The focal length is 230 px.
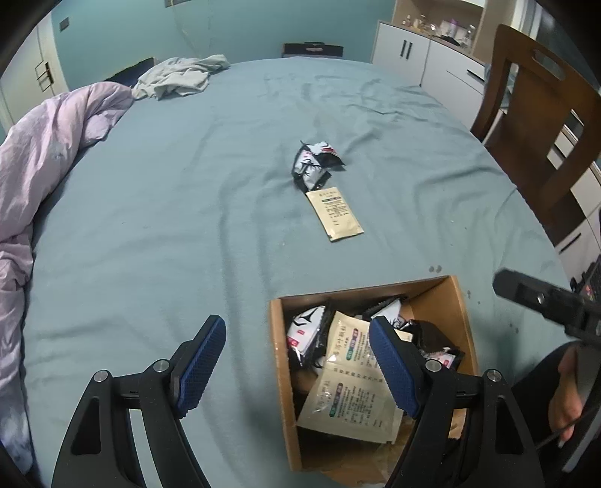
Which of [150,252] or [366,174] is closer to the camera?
[150,252]

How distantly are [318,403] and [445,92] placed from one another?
1.526m

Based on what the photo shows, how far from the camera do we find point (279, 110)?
0.415 m

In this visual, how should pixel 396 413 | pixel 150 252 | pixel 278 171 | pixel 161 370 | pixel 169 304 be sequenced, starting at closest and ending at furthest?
pixel 161 370, pixel 396 413, pixel 169 304, pixel 150 252, pixel 278 171

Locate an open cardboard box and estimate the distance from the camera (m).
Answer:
(280,360), 0.139 m

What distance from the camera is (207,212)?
280mm

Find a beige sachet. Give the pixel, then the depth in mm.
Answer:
(335, 215), 283 mm

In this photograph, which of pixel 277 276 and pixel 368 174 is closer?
pixel 277 276

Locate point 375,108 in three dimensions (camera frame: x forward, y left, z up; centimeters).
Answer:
(45.1, -18.3, 35.3)

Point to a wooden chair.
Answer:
(533, 113)

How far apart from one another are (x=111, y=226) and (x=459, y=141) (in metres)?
0.755

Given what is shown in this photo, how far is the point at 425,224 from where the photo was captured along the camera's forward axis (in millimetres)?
297

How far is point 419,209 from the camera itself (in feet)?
1.013

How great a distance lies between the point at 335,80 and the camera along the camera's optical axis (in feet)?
1.745

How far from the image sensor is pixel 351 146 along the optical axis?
360mm

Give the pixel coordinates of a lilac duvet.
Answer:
[45,150]

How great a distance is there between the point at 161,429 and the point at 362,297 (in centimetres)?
17.1

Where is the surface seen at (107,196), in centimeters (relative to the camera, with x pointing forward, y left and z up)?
(29.0, 33.0, 10.4)

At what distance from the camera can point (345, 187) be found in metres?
0.316

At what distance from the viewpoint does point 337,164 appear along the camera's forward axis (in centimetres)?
32.4

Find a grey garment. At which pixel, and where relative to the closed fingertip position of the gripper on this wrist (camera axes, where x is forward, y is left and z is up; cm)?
(180, 75), offset (31.6, 33.5, 55.0)

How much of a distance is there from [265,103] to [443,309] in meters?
0.505
